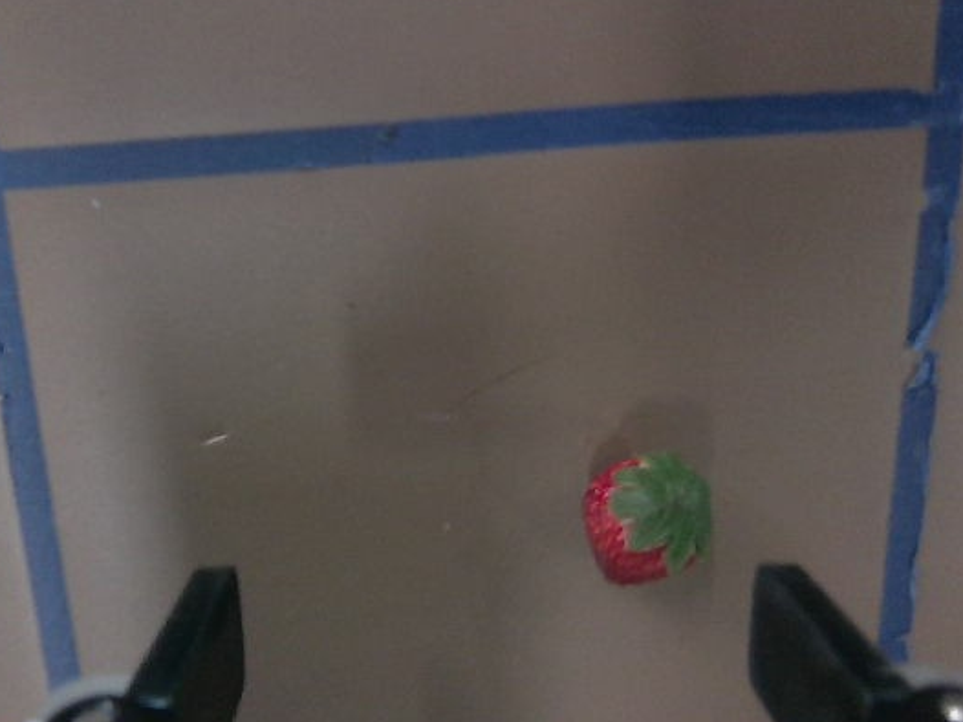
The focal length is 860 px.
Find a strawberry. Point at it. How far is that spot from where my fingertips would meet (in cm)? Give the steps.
Where the fingertips would meet: at (493, 591), depth ≈ 15.9 cm
Strawberry: at (647, 506), depth ≈ 22.5 cm
Forward = object depth - fingertip depth = 22.5 - 15.9 = 6.6 cm
Right of the fingertips ≈ 4.5 cm
Down from the fingertips ≈ -0.6 cm
Total distance = √(forward² + right² + down²) = √(6.6² + 4.5² + (-0.6)²) = 8.0 cm
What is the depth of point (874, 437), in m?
0.231
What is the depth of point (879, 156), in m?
0.212
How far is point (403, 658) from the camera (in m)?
0.244
